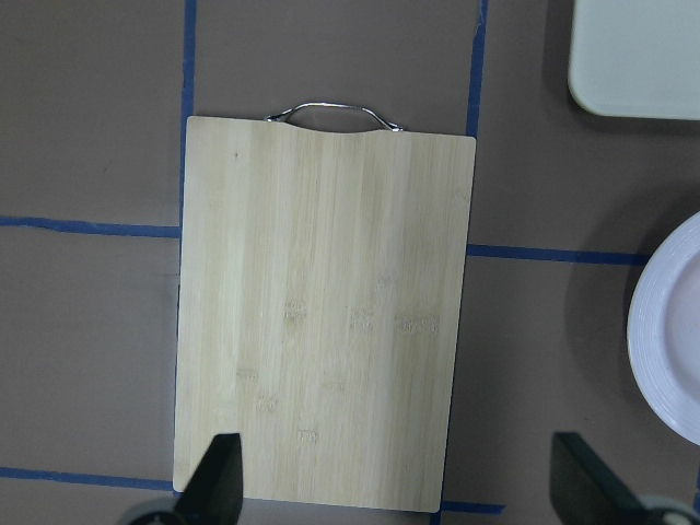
Q1. In this picture, how far from the camera is the spot at pixel (246, 202)? Round it.
A1. Depth: 0.43 meters.

Q2. Is the separation between the spot at pixel (352, 351) and the camera under 0.26 meters?
A2. No.

Q3. depth of the spot at pixel (356, 457)
Round it.
A3. Estimated at 0.45 meters.

Q4. Report the depth value at the spot at pixel (74, 501). Round it.
A4. It's about 0.47 meters away.

Q5. How far are the spot at pixel (74, 501) and the spot at pixel (356, 457) from each other? Round it.
A5. It's about 0.27 meters.

Q6. How much distance separates the camera from the spot at pixel (516, 335)? Round it.
A6. Roughly 0.45 meters from the viewpoint.

Q7. Give me the depth of the spot at pixel (166, 18). Round it.
A7. Roughly 0.42 meters from the viewpoint.

